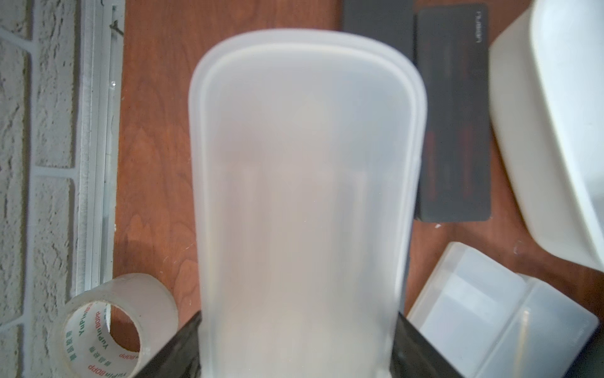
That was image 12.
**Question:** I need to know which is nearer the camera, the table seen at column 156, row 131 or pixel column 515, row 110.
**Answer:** pixel column 515, row 110

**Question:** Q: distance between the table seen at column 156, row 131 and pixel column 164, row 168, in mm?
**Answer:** 42

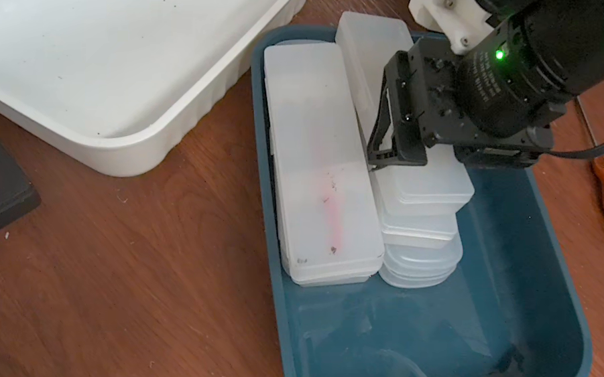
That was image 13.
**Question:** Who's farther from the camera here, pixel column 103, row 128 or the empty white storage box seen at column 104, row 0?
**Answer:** empty white storage box seen at column 104, row 0

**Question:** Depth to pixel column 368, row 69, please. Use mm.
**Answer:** 393

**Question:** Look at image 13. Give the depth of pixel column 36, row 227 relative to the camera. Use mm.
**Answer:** 403

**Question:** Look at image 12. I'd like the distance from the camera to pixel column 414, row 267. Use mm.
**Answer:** 230

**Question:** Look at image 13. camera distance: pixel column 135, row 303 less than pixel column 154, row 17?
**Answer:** Yes

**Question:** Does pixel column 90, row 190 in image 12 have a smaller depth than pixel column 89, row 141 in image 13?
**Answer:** Yes

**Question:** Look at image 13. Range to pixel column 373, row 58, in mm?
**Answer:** 400

